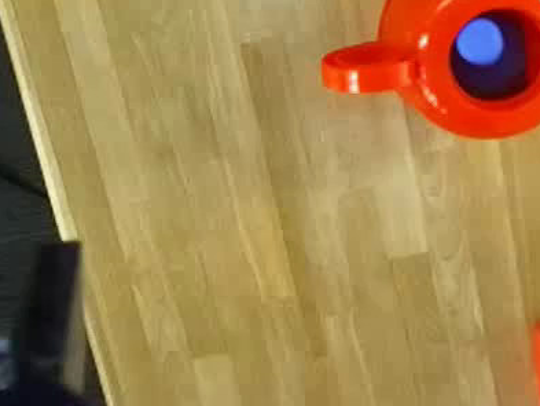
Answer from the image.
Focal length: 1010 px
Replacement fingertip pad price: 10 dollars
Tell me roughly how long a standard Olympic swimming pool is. A standard Olympic swimming pool is 50 metres long.
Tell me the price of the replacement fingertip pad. The replacement fingertip pad costs 10 dollars.
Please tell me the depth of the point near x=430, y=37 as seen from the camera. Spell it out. five hundred forty-seven millimetres
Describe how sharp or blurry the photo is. The photo is rather soft and low in detail, with the dark shape at the lower left looking especially blurry.
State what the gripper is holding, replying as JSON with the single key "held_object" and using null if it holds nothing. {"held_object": null}
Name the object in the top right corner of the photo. It is a shiny red-orange container with a handle, like a mug or a pot, with something blue inside.
